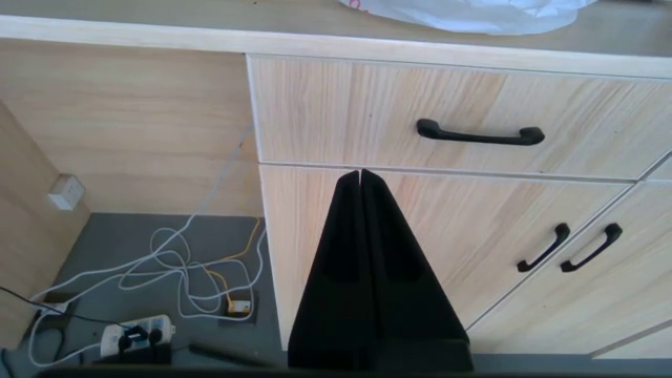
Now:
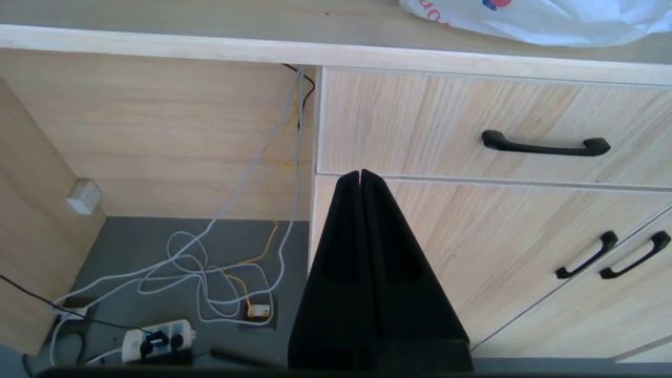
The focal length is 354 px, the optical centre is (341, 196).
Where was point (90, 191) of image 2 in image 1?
[72, 187]
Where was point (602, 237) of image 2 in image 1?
[555, 229]
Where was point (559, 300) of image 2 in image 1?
[525, 294]
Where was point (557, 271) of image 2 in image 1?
[518, 264]
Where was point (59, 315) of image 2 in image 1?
[39, 310]
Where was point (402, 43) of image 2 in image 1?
[323, 30]
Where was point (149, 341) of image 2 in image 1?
[127, 336]
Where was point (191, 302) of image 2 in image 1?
[172, 298]
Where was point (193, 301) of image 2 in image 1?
[174, 297]
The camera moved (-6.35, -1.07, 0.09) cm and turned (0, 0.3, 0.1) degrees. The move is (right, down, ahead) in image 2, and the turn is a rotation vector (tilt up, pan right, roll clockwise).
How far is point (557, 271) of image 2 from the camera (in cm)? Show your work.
In image 1: (518, 264)
Lens distortion: small
Without the rotation = (518, 264) rotated by (0, -0.3, -0.1) degrees = (516, 264)
Shift in x = 516 - 557 = -41 px
Pixels from centre = 516 - 341 = 175 px
Depth = (focal length * move right - pixels from centre * move ahead) / shift = (354 * (-6.35) - 175 * 0.09) / (-41) = (-2247.9 - 15.75) / (-41) = -2263.65 / (-41) = 55.2 cm
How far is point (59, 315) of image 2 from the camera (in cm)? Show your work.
In image 1: (39, 310)
Lens distortion: small
Without the rotation = (39, 310) rotated by (0, -0.3, -0.1) degrees = (36, 311)
Shift in x = 36 - 59 = -23 px
Pixels from centre = 36 - 341 = -305 px
Depth = (focal length * move right - pixels from centre * move ahead) / shift = (354 * (-6.35) - (-305) * 0.09) / (-23) = (-2247.9 - (-27.45)) / (-23) = -2220.45 / (-23) = 96.5 cm
